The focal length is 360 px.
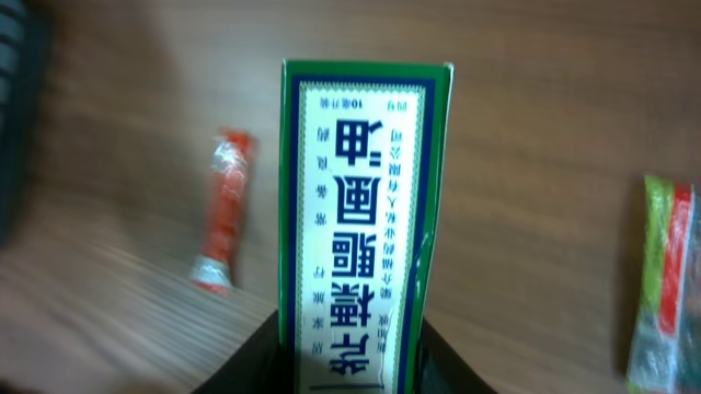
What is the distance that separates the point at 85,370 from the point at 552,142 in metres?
0.53

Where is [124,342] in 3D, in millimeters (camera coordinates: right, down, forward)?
(-245, 161, 386)

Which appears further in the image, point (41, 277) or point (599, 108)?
point (41, 277)

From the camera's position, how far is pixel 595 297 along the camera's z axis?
25.5 centimetres

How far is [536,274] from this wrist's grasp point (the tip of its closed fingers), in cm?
22.6

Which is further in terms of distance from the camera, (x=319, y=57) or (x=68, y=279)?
(x=68, y=279)

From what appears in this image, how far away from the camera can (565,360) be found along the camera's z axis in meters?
0.26

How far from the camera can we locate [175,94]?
380 millimetres

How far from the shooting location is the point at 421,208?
72 mm

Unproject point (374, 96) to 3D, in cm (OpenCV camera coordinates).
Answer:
(0.5, -1.9, 6.8)

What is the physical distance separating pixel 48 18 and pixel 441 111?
58.4 centimetres

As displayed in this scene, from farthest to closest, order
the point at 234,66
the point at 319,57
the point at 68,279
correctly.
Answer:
1. the point at 68,279
2. the point at 234,66
3. the point at 319,57

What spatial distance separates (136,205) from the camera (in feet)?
1.28

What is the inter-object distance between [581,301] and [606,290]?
0.02 metres

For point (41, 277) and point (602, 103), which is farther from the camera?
point (41, 277)

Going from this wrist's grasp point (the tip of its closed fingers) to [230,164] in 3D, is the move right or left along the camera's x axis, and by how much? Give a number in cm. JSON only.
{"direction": "left", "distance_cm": 11.5}

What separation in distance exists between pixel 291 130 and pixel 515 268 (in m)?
0.26

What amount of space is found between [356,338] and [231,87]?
13.29 inches

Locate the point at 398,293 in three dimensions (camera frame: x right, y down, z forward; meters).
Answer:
(0.011, 0.021, 0.075)

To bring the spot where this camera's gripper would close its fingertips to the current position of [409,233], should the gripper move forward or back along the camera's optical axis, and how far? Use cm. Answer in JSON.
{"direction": "back", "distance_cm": 2.2}

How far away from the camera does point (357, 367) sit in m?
0.08

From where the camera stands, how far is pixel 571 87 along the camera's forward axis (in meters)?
0.27

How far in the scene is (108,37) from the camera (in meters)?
0.42

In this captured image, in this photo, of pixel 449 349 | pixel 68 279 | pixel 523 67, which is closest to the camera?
pixel 449 349

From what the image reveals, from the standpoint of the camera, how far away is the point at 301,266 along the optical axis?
0.244 feet

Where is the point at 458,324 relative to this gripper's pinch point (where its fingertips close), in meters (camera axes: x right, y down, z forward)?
(0.089, 0.068, 0.188)

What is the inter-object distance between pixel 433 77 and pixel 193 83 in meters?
0.37
